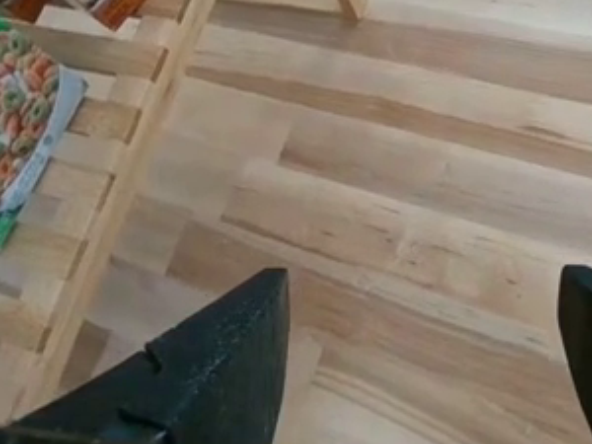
Measure the spot at x=192, y=239 to the spot at x=417, y=103, straight line. [millimeters] Number only.
Answer: 170
Measure the spot at x=433, y=60 to the spot at x=105, y=158, straight line. [millimeters] Number only.
Answer: 234
Measure the spot at x=233, y=332 to the spot at x=579, y=166, straight line. [millimeters] Number only.
Answer: 323
Range to the spot at x=579, y=166, in millimeters? Number only.
Answer: 351
Check whether the distance from the camera to the spot at x=233, y=332 is below 200 mm. (yes/no)
Answer: Yes
depth from camera for the spot at x=218, y=425
[millimeters] Number only.
Answer: 73
